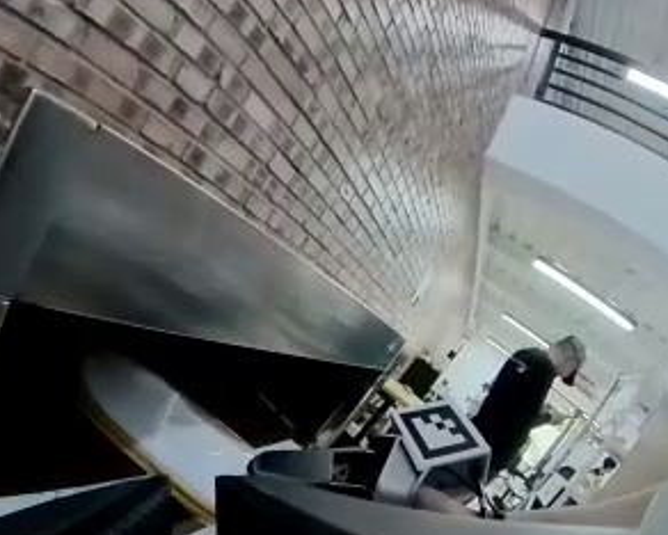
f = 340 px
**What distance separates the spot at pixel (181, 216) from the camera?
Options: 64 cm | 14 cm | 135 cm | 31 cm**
14 cm

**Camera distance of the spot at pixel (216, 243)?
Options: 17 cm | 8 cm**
17 cm

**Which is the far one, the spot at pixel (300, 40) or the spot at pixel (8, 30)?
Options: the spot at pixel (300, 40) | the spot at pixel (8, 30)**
the spot at pixel (300, 40)

